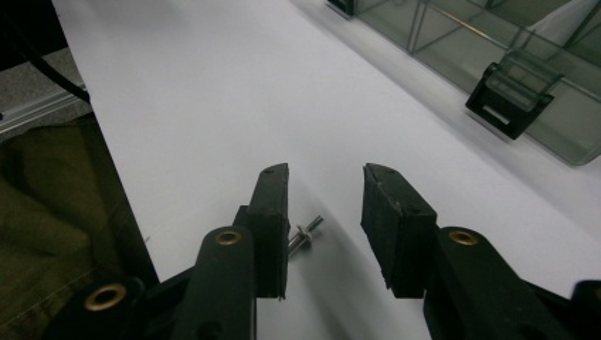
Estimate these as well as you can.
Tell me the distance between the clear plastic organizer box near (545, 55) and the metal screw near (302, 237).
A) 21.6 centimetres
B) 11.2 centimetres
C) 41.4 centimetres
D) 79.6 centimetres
B
